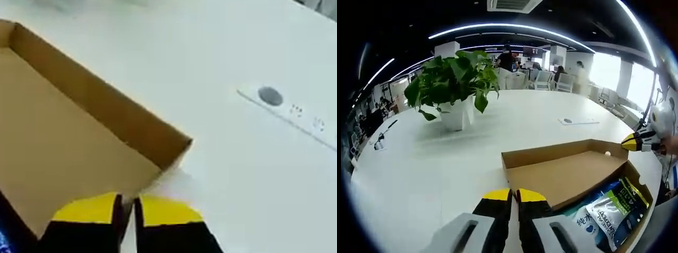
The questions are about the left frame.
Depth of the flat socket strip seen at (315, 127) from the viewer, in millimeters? About 340 millimeters.
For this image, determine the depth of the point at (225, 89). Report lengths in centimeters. About 36.2 centimeters.
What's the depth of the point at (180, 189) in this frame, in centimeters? About 25.0 centimeters.
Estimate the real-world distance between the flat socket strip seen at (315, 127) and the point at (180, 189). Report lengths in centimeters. About 22.3 centimeters.
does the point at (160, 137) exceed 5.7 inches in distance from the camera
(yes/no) Yes.
